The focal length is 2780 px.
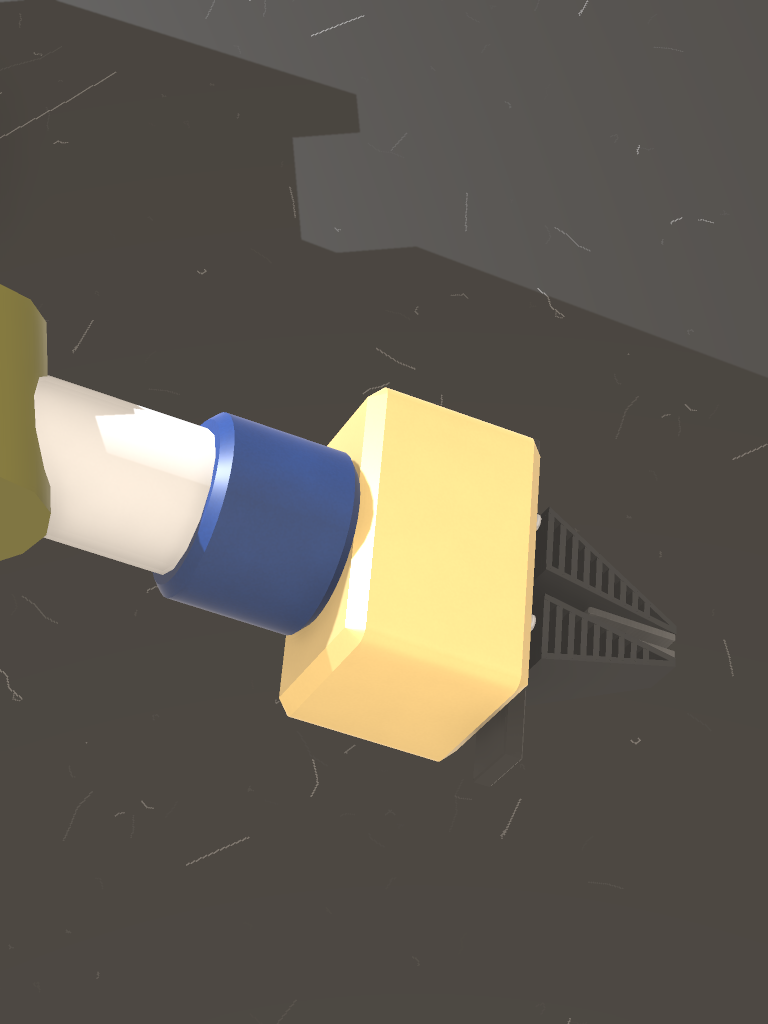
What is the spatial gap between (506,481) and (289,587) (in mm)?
75

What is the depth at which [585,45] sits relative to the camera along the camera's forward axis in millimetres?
1165

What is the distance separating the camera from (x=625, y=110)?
1.149 metres

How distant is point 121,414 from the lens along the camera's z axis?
753 mm

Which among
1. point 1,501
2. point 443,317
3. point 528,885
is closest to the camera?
point 1,501

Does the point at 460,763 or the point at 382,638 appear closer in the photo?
the point at 382,638

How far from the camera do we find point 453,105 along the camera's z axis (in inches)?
45.32

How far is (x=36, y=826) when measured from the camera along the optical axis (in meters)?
1.003

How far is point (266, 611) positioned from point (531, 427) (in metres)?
0.331

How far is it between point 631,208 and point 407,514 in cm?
38.8

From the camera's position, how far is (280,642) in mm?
1036

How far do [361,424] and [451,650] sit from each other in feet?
0.247

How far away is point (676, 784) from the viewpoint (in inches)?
39.66

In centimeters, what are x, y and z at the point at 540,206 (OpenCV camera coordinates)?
(6.3, -12.4, 112.7)

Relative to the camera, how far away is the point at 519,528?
2.577 ft

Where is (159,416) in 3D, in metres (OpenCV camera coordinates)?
(-0.061, -0.026, 0.761)

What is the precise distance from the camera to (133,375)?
1.092 meters

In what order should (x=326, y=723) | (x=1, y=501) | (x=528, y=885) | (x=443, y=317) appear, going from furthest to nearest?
1. (x=443, y=317)
2. (x=528, y=885)
3. (x=326, y=723)
4. (x=1, y=501)

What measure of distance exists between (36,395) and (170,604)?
0.310m

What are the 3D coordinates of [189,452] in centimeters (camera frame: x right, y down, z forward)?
(-5.3, -1.6, 75.4)

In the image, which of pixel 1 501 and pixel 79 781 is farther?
pixel 79 781
